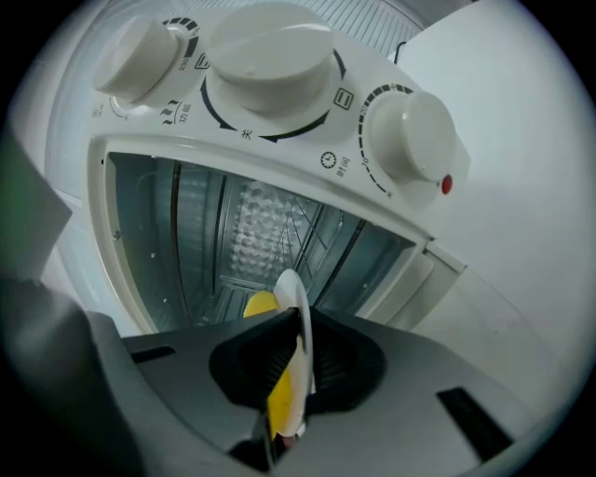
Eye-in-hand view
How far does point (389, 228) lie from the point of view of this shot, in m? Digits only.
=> 0.076
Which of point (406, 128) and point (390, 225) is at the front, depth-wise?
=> point (406, 128)
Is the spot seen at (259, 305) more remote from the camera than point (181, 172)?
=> Yes.
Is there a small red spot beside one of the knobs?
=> Yes, there is a small red spot beside the knob on the right.
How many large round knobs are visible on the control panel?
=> There are three large round knobs on the control panel.
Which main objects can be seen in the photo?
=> A white oven, a gripper, a thin white object and something yellow.
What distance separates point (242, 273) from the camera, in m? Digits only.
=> 0.364
